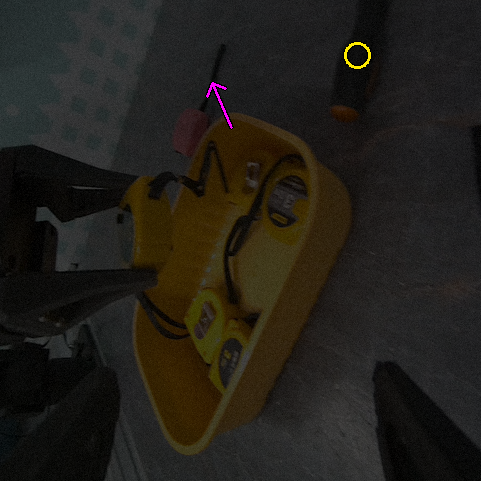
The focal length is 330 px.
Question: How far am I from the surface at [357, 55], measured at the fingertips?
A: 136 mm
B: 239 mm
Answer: B

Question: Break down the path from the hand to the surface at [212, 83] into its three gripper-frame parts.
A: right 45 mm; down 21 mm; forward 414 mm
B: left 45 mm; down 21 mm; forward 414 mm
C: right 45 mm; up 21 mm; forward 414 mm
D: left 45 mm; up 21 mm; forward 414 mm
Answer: D

